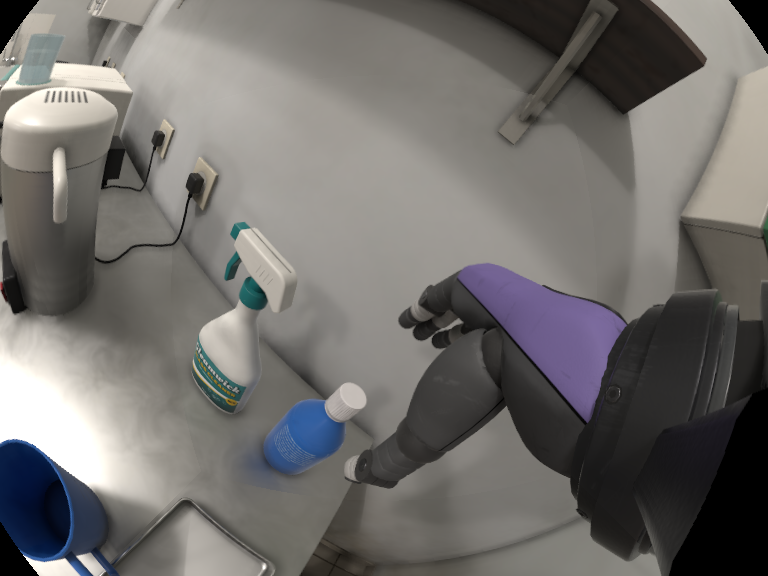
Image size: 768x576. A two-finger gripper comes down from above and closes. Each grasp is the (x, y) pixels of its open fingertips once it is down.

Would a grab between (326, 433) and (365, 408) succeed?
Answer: Yes

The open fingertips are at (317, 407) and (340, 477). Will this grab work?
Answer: No

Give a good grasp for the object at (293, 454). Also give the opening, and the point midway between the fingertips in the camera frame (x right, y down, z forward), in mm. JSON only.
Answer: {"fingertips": [[315, 387], [350, 437]], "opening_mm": 67, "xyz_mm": [-55, 134, 267]}

